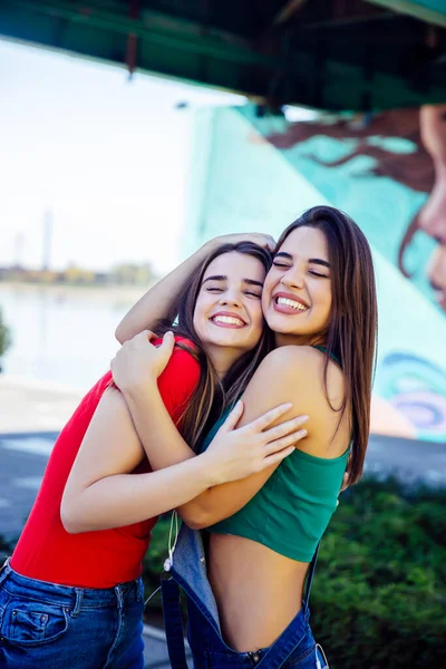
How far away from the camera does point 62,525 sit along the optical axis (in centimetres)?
167

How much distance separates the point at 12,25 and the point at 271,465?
21.9ft

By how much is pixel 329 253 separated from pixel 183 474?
567 mm

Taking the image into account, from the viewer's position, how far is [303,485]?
166 cm

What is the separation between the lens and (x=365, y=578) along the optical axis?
13.6 ft

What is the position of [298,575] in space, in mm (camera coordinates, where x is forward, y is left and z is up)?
(1692, -154, -493)

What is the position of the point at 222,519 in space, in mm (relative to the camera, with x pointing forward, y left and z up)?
(1628, 1, -363)

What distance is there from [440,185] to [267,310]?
7729 mm

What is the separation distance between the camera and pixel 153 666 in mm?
3150

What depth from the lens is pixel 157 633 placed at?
3.47 metres

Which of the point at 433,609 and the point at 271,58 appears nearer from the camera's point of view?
the point at 433,609

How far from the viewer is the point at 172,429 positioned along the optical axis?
1.63 m

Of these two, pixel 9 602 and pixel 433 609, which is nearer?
pixel 9 602

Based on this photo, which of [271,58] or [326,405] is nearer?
[326,405]

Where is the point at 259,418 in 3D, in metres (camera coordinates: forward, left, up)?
(1.62, -0.07, -0.16)

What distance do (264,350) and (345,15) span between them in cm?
703

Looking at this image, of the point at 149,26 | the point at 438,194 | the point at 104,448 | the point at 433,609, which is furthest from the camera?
the point at 438,194

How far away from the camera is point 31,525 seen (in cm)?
172

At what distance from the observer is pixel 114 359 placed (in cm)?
175

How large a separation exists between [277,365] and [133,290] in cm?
1178

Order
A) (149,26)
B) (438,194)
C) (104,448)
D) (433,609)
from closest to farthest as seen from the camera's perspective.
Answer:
(104,448), (433,609), (149,26), (438,194)

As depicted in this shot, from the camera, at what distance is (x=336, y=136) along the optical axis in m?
9.60

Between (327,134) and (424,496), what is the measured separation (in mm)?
5113
